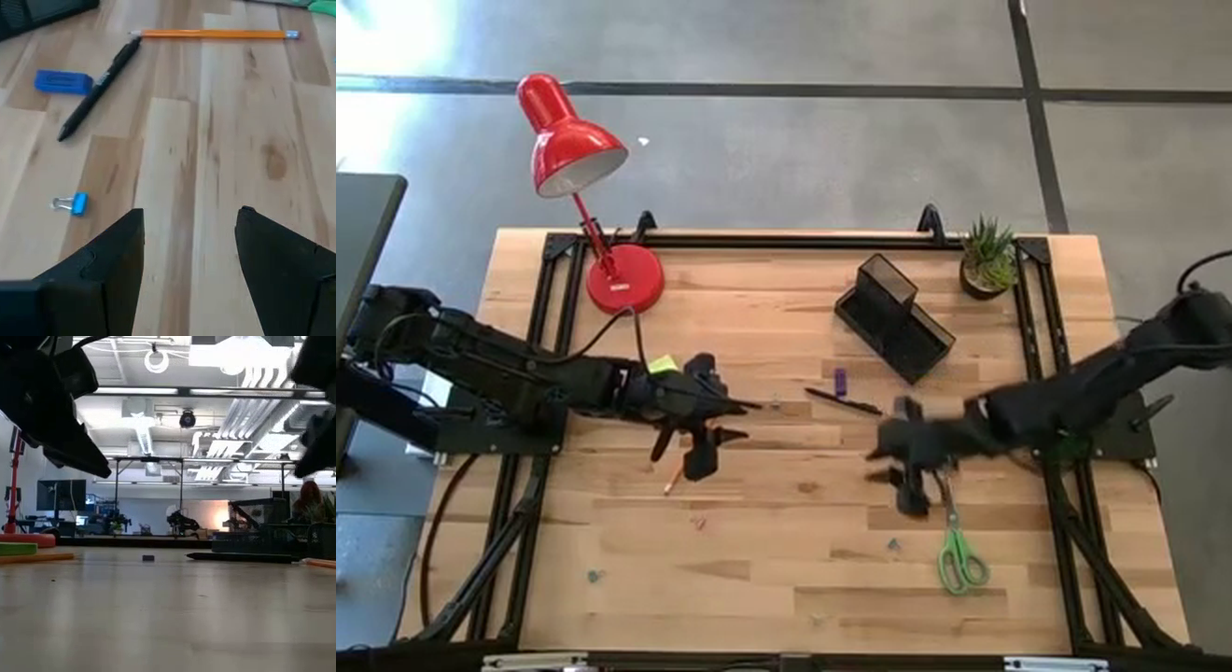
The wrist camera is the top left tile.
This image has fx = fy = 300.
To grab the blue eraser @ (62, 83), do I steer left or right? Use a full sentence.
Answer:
To line up with the blue eraser @ (62, 83), the gripper must shift left.
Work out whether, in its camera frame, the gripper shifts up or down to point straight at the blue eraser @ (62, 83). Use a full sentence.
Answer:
Going by the hand-eye camera, the hand must shift toward the blue eraser @ (62, 83) up.
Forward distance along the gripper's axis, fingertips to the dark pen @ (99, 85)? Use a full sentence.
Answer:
The remaining forward travel before the fingers are even with the dark pen @ (99, 85) is 7.0 in.
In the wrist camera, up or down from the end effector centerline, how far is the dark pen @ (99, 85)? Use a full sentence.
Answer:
According to the wrist camera, the dark pen @ (99, 85) sits relative to the claw's center line at 1.4 in up.
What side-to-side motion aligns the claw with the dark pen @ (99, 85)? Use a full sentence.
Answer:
The left-right offset of the dark pen @ (99, 85) with respect to the end effector is 2.8 in left.
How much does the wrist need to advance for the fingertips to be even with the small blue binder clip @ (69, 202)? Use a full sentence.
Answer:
The small blue binder clip @ (69, 202) lies ahead of the gripper tips, along the gripper axis, by 3.8 in.
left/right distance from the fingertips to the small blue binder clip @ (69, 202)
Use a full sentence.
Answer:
Relative to the jaws, the side-to-side position of the small blue binder clip @ (69, 202) is 3.2 in left.
